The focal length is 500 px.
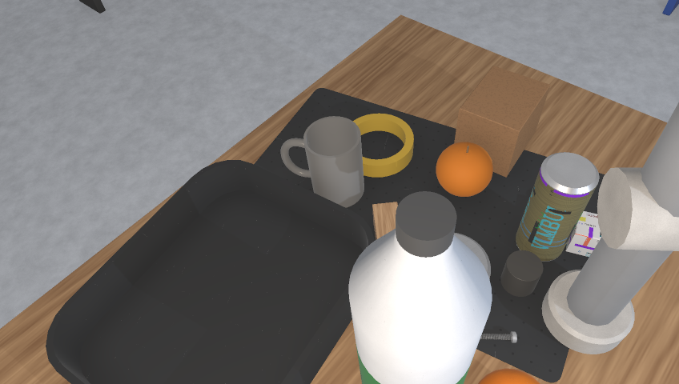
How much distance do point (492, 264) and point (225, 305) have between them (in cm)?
30.9

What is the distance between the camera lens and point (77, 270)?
2.019ft

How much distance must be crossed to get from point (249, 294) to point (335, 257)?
108 millimetres

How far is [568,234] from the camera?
20.80 inches

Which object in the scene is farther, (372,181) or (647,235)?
(372,181)

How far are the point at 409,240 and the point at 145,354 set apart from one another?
0.410 metres

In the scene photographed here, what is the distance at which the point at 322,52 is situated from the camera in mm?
2324

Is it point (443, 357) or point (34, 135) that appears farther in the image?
point (34, 135)

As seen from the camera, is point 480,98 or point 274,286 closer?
point 274,286

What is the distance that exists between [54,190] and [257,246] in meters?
1.661

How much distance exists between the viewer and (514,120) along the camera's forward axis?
591 mm

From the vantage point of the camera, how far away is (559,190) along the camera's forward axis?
0.470 m

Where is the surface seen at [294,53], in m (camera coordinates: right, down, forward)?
(-0.212, -0.651, 2.338)

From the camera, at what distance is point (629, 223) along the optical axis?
0.348 meters

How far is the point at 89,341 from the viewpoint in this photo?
0.552m

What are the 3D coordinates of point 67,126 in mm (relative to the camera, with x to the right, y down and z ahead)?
(-1172, -281, 2152)

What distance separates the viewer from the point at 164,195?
6.135ft
